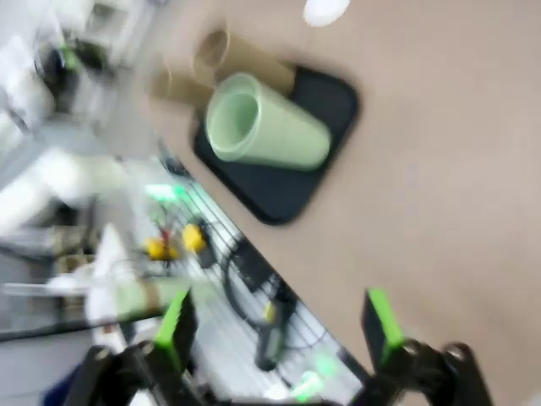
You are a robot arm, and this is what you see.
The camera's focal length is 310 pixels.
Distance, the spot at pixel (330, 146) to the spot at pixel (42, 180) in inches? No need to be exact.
28 inches

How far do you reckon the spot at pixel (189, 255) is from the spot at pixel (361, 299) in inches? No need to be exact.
24 inches

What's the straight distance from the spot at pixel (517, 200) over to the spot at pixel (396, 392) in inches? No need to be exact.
12 inches

